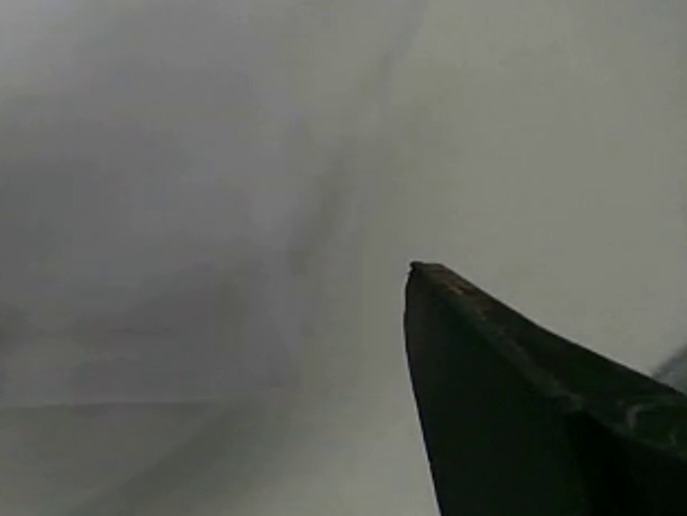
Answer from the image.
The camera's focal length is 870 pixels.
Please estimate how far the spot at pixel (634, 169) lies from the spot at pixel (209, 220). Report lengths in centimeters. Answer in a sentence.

The direct distance between the spot at pixel (634, 169) and the spot at pixel (209, 220) works out to 14.2cm.

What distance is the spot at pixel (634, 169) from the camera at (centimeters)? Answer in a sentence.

The range from the camera to the spot at pixel (634, 169) is 29.4cm.

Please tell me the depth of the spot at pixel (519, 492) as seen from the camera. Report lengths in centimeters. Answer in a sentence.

The photo places the spot at pixel (519, 492) at a depth of 10.2cm.

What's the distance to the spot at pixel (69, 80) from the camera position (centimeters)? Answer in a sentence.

The distance from the camera to the spot at pixel (69, 80) is 20.7cm.

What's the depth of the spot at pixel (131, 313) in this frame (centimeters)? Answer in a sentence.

From the viewpoint of this photo, the spot at pixel (131, 313) is 23.4cm away.

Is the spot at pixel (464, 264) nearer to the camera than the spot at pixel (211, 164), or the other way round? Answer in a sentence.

Weighing the spot at pixel (211, 164) against the spot at pixel (464, 264) for camera distance, the nearer is the spot at pixel (211, 164).

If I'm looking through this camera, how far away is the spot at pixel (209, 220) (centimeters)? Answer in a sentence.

The spot at pixel (209, 220) appears at a camera distance of 23.6cm.

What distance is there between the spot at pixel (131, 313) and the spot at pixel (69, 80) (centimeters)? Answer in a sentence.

Measured point to point, the spot at pixel (131, 313) and the spot at pixel (69, 80) are 6.6cm apart.

